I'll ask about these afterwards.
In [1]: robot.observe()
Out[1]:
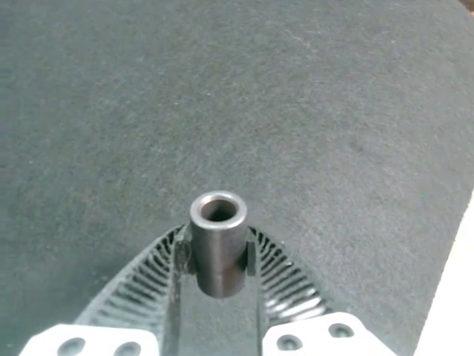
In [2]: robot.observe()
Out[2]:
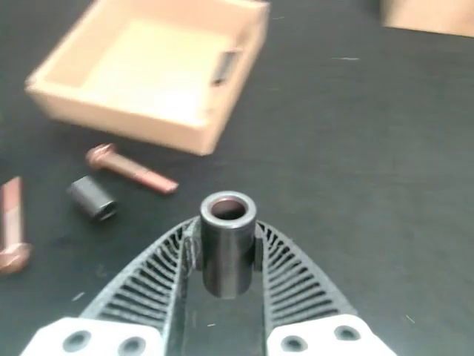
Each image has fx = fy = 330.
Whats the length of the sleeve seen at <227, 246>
4.1cm
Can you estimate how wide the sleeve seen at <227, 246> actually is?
1.8cm
